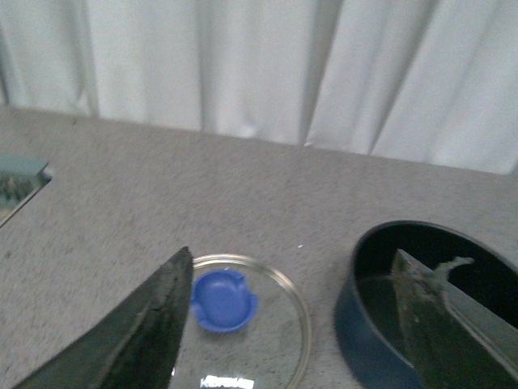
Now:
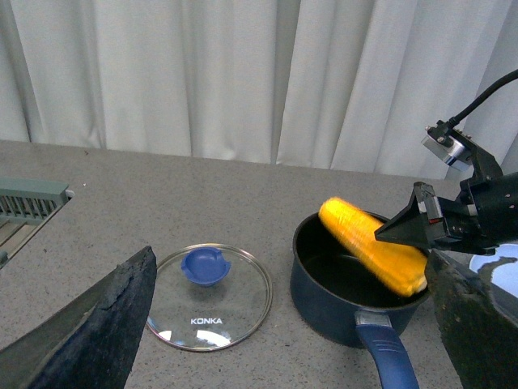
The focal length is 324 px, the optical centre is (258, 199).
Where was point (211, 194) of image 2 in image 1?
[226, 182]
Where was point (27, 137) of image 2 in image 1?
[2, 98]
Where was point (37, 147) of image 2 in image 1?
[14, 111]
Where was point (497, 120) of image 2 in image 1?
out of view
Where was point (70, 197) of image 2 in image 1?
[48, 179]
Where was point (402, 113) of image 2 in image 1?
[473, 89]
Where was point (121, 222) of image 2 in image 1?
[111, 217]
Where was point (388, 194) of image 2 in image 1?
[444, 191]
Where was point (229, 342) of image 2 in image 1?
out of view
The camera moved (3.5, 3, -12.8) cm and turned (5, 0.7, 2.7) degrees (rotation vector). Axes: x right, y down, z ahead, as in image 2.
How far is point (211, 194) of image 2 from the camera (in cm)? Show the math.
In image 1: (226, 182)
Lens distortion: small
With the camera's turn undone = (226, 182) rotated by (-5, -0.7, -2.7) degrees = (222, 212)
Shift in y = 212 - 194 = 18 px
Pixels from centre = 212 - 199 = 13 px
Depth = (focal length * move down - pixels from centre * move ahead) / shift = (324 * 3 - 13 * (-12.8)) / 18 = (972 - (-166.4)) / 18 = 1138.4 / 18 = 63.2 cm
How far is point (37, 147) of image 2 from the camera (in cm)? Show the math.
In image 1: (14, 111)
Lens distortion: small
With the camera's turn undone = (14, 111) rotated by (-5, -0.7, -2.7) degrees = (9, 152)
Shift in x = 9 - 37 = -28 px
Pixels from centre = 9 - 258 = -249 px
Depth = (focal length * move right - pixels from centre * move ahead) / shift = (324 * 3.5 - (-249) * (-12.8)) / (-28) = (1134 - 3187.2) / (-28) = -2053.2 / (-28) = 73.3 cm
